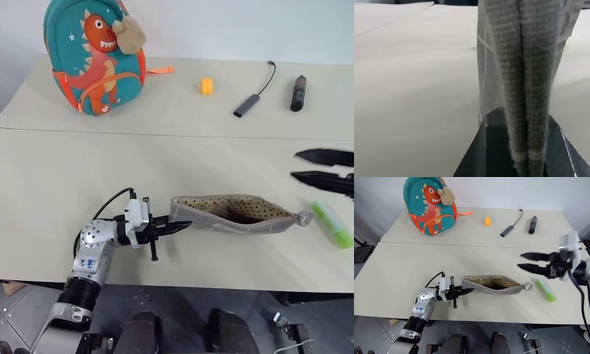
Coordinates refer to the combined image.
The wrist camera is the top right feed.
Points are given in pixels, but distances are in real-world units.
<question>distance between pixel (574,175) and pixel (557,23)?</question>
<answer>0.034 metres</answer>
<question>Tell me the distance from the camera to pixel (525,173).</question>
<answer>0.061 metres</answer>
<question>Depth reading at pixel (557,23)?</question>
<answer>0.060 metres</answer>
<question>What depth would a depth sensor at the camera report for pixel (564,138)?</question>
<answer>0.072 metres</answer>
